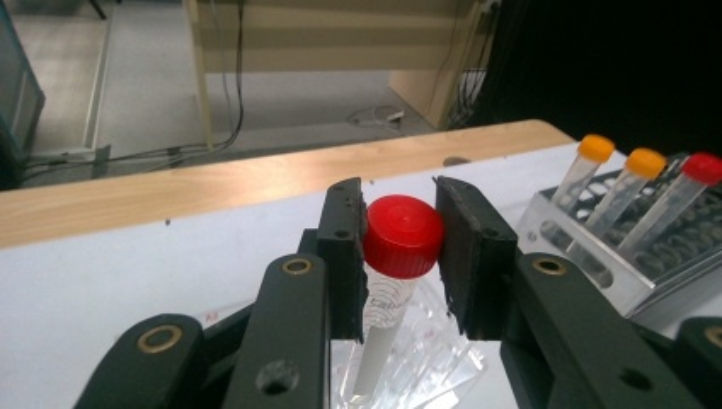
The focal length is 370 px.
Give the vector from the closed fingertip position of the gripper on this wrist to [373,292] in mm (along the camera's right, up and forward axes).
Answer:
(-6, -22, -11)

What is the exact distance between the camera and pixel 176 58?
2.272 meters

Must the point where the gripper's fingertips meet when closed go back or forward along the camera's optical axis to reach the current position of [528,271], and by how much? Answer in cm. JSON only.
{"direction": "back", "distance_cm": 4.2}

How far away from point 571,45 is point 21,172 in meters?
1.887

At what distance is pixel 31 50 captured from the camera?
205.0 centimetres

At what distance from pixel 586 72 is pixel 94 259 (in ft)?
4.445

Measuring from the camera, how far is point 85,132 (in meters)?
1.551

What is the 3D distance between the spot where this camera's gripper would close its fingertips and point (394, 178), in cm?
30.2

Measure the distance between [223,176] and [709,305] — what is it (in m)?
0.483

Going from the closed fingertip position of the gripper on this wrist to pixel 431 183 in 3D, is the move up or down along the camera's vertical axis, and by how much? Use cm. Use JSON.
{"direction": "up", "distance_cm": 2.6}

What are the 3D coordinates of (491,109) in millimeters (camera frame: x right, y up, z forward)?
(524, 380, 1480)

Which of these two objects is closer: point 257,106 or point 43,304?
point 43,304

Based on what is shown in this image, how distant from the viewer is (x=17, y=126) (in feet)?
4.102

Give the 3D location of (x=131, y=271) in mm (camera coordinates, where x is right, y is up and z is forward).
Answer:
(-169, -50, 271)

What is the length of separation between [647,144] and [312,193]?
1081 mm

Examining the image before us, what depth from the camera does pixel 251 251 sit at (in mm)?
304

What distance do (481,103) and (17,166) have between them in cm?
167.2

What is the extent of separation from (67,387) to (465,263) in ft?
0.807

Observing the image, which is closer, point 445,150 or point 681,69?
point 445,150

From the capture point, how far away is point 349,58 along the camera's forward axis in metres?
1.548

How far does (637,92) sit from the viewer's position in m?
1.029

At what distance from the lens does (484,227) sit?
79 mm

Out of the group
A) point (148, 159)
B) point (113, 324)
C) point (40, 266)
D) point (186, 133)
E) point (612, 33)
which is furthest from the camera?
point (186, 133)

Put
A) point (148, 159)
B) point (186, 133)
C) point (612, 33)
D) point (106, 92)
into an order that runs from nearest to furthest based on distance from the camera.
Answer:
point (612, 33)
point (148, 159)
point (186, 133)
point (106, 92)

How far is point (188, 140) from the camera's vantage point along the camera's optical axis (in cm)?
161.3

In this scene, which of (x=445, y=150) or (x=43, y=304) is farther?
(x=445, y=150)

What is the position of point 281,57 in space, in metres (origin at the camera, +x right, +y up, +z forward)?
(-0.304, 0.570, 1.426)
